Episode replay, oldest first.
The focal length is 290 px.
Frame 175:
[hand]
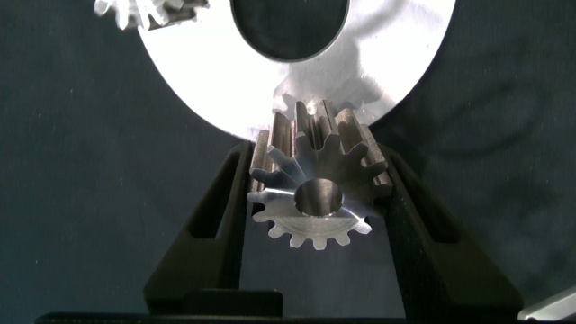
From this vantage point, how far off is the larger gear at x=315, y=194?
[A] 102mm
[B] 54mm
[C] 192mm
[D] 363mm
[A] 102mm

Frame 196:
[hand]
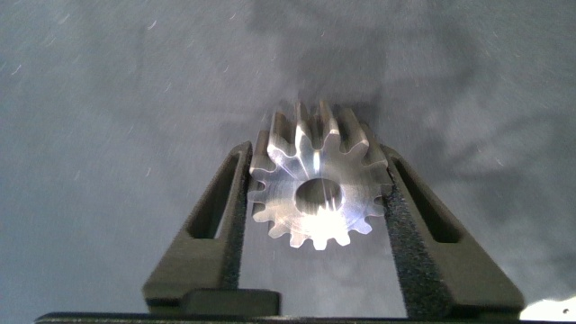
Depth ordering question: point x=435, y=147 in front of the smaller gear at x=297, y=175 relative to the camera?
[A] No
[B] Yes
[A] No

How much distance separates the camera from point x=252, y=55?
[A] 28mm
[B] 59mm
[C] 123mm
[C] 123mm

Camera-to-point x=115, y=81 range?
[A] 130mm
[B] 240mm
[A] 130mm

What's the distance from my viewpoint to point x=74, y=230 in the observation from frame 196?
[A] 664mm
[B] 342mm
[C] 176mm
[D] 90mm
[C] 176mm

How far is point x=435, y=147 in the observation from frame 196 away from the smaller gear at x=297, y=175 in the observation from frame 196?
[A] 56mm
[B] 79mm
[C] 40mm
[B] 79mm

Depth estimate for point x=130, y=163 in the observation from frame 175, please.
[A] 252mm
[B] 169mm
[B] 169mm

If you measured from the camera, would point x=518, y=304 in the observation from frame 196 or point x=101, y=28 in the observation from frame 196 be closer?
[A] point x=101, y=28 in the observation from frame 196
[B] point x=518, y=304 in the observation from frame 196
[B] point x=518, y=304 in the observation from frame 196

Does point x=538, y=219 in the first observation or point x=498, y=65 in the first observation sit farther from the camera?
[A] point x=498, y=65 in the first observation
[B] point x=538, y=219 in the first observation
[B] point x=538, y=219 in the first observation

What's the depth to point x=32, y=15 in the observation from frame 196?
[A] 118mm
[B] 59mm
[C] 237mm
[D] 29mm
[A] 118mm

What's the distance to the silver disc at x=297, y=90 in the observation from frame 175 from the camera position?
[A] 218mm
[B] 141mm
[B] 141mm

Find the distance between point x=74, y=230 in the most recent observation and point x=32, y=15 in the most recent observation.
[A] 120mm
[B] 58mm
[A] 120mm

